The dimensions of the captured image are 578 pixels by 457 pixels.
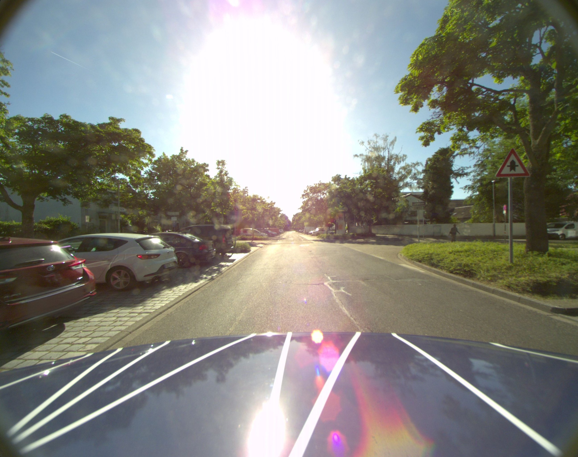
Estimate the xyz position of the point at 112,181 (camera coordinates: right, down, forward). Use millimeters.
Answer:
(-12708, -3538, 14564)

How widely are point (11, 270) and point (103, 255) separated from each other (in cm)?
249

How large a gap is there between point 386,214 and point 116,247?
35.3 meters

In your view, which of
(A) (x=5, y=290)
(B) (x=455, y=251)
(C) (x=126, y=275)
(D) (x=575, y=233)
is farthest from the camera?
(D) (x=575, y=233)

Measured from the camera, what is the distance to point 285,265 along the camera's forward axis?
29.9 ft

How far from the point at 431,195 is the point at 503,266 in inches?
1031

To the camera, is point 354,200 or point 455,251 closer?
point 455,251

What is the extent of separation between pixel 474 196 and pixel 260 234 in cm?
3157

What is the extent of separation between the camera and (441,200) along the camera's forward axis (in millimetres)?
27549

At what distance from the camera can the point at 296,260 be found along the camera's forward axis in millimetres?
10619

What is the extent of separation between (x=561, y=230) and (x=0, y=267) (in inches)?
1494

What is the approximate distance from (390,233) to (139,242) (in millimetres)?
33136

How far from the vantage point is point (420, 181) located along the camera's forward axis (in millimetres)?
33529

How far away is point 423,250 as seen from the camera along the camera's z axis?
349 inches

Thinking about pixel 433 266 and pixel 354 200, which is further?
pixel 354 200

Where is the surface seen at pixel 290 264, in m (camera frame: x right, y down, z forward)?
(0.04, 1.53, 9.11)

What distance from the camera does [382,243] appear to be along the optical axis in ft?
63.3

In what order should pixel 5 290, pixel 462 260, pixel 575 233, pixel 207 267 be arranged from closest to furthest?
pixel 5 290, pixel 462 260, pixel 207 267, pixel 575 233

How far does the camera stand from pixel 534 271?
17.0 ft

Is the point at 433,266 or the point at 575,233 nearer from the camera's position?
the point at 433,266

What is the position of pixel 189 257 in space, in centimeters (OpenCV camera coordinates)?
(-401, 107, 806)

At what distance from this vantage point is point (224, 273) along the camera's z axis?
7862 millimetres

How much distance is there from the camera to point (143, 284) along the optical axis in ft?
17.0
